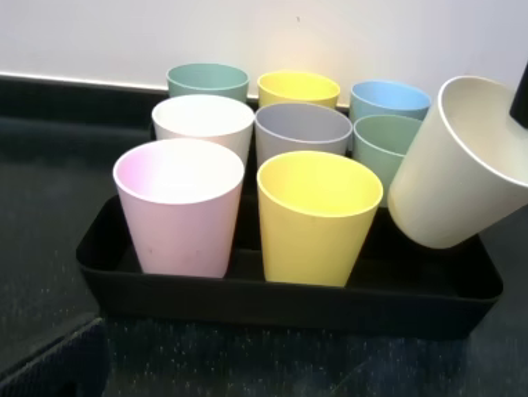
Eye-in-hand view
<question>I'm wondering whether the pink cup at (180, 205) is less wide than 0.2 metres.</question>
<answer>yep</answer>
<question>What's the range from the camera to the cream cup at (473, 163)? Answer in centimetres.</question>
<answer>~22.0 centimetres</answer>
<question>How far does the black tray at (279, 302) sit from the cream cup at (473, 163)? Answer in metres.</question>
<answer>~0.135 metres</answer>
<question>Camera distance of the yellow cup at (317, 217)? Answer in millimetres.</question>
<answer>~245 millimetres</answer>
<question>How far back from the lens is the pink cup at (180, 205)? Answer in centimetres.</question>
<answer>~23.9 centimetres</answer>
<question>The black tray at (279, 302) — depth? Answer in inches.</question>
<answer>~10.7 inches</answer>
